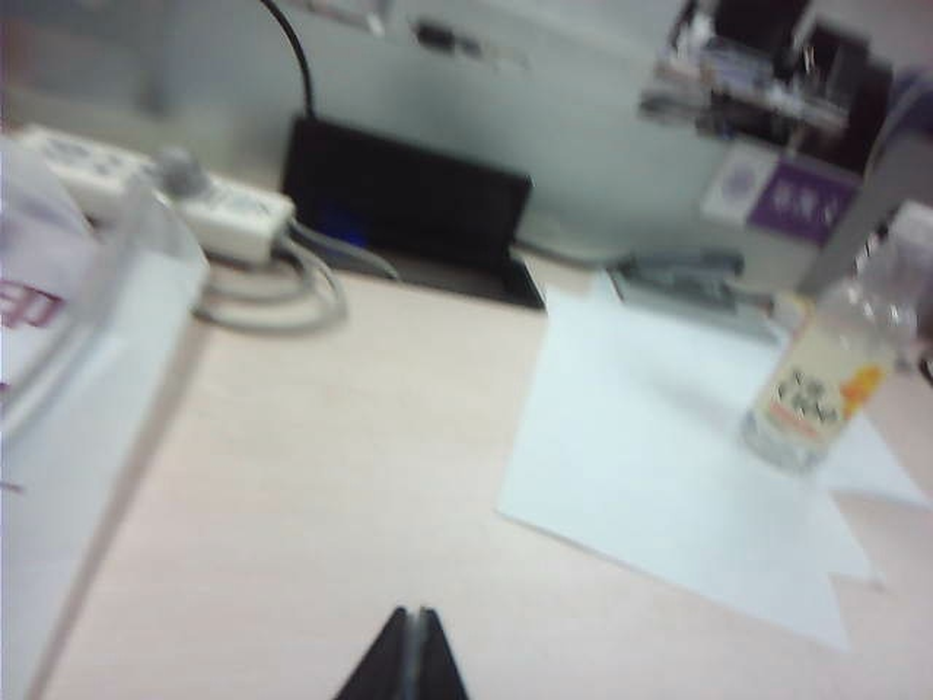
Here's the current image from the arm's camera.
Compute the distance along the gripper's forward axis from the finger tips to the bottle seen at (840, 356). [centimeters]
32.8 cm
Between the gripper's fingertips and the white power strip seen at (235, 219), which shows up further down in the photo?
the gripper's fingertips
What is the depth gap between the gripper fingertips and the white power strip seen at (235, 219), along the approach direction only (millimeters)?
389 mm
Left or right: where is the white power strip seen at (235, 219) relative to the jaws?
left
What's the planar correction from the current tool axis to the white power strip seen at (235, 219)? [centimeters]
16.6 cm to the left and 6.6 cm down
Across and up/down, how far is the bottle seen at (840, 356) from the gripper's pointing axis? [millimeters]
249 mm to the right and 141 mm down
